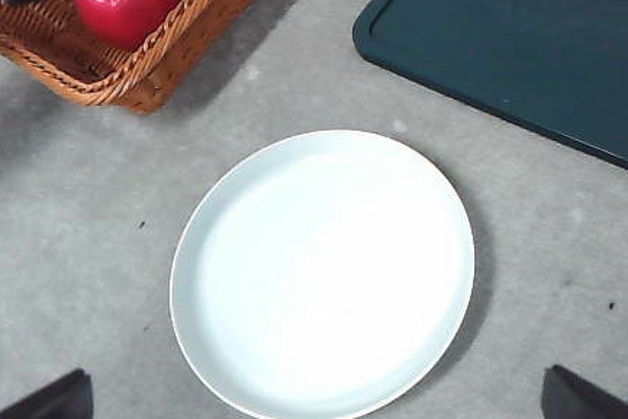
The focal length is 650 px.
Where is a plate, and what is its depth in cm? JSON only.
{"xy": [321, 274], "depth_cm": 39.6}
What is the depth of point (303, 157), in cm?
42.9
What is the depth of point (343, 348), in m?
0.373
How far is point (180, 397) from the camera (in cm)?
39.2
